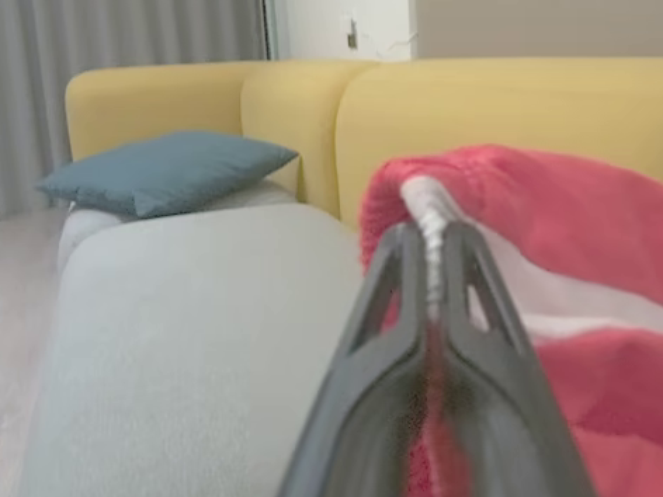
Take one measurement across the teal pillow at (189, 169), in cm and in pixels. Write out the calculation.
True size ≈ 52.3 cm
Endpoints: (67, 200), (280, 147)
Apparent size = √((280 - 67)² + (200 - 147)²) = 219 px
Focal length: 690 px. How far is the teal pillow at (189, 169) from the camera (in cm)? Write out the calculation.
Depth = focal length · true size / apparent size = 690 · 52.3 / 219 = 164.8 cm
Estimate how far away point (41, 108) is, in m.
3.221
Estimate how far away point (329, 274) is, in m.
1.083
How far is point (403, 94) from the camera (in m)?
1.302
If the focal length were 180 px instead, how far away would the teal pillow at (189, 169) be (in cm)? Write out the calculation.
Depth = focal length · true size / apparent size = 180 · 52.3 / 219 = 43.0 cm
